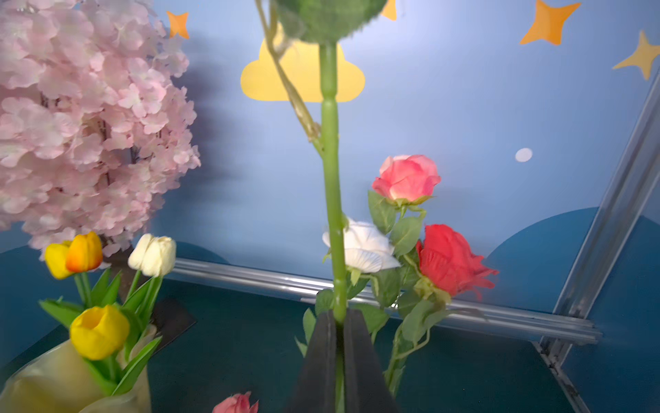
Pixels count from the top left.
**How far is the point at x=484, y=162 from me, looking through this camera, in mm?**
432

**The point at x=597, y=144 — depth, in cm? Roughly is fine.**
39

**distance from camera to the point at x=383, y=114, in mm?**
437

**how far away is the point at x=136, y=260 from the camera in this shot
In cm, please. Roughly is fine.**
30

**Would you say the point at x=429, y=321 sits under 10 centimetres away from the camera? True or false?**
false

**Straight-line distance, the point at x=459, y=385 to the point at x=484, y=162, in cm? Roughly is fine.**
42

